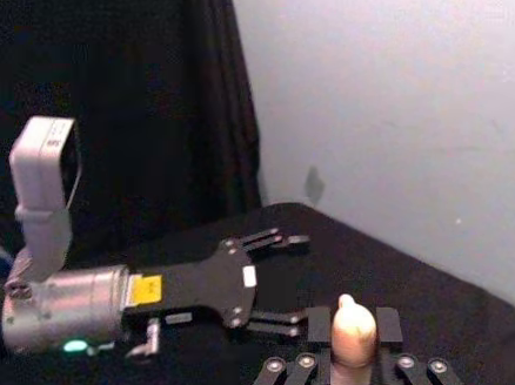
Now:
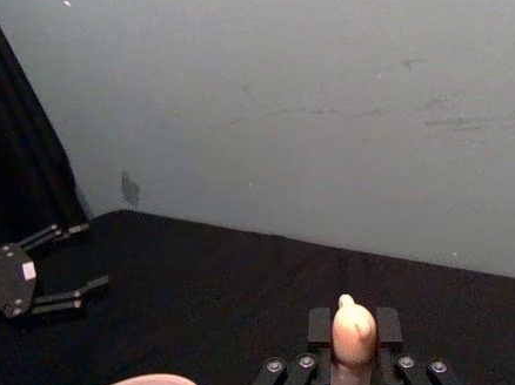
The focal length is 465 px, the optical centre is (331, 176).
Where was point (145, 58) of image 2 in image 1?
[375, 60]
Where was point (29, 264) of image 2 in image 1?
[250, 269]
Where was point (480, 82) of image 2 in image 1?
out of view
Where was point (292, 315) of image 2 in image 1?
out of view
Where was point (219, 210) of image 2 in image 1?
[409, 236]
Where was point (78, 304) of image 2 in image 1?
[294, 332]
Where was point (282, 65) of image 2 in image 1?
out of view
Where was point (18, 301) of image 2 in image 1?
[237, 309]
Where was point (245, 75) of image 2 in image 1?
[495, 102]
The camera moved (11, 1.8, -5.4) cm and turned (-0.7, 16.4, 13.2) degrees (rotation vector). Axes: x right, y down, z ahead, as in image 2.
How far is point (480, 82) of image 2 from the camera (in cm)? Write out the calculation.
Same point in image 1: out of view, so can't triangulate
Depth by eye ≈ 39.7 cm
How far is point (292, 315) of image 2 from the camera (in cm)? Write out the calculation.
Same point in image 1: out of view, so can't triangulate
Depth by eye ≈ 46.7 cm
